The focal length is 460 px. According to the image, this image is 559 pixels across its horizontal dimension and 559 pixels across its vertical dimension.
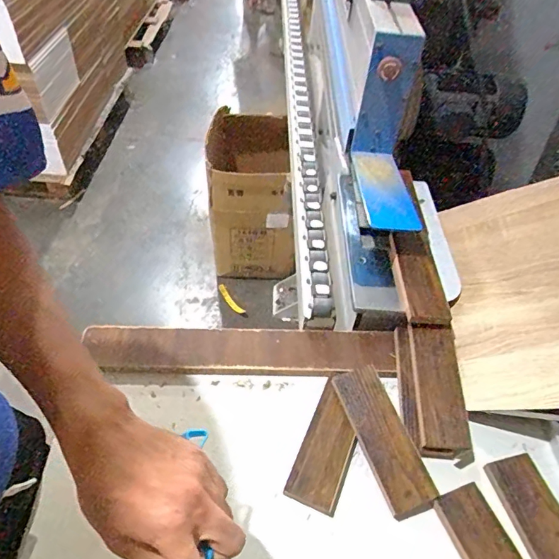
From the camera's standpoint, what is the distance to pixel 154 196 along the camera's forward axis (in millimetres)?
2263

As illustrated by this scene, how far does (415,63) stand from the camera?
738 millimetres

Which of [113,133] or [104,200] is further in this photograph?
[113,133]

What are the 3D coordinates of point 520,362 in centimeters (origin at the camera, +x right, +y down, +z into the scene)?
(33.1, 11.4, 62.7)

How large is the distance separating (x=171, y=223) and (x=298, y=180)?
135.2 centimetres

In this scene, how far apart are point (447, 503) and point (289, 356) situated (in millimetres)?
272

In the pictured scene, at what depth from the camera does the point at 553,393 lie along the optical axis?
0.57 m

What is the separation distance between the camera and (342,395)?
2.025ft

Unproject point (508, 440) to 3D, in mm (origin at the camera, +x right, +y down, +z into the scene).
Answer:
(308, 217, 615)

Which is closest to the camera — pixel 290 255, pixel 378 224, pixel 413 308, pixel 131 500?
pixel 131 500

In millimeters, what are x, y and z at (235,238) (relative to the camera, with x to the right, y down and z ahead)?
(-170, -156, 1751)

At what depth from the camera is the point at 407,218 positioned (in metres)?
0.71

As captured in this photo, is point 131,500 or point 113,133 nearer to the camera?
point 131,500

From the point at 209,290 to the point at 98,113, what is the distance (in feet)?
4.39

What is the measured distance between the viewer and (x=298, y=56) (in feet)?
4.09

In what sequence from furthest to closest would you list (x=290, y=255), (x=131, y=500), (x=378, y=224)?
(x=290, y=255), (x=378, y=224), (x=131, y=500)

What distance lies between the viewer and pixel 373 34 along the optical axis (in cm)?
74.8

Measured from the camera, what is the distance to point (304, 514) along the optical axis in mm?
539

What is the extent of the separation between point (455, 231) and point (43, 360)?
705mm

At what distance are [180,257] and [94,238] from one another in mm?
391

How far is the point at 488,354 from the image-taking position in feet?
2.15

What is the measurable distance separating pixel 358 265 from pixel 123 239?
1.51 meters

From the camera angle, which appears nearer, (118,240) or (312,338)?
(312,338)
